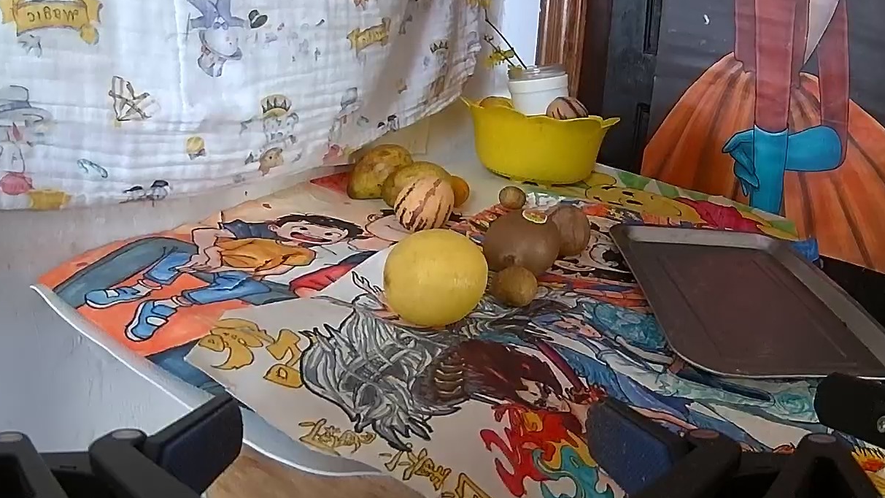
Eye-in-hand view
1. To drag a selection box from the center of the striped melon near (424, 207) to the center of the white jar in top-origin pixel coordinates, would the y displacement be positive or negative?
negative
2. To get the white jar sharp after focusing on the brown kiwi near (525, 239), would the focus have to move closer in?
no
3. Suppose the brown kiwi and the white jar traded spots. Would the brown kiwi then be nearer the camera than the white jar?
no
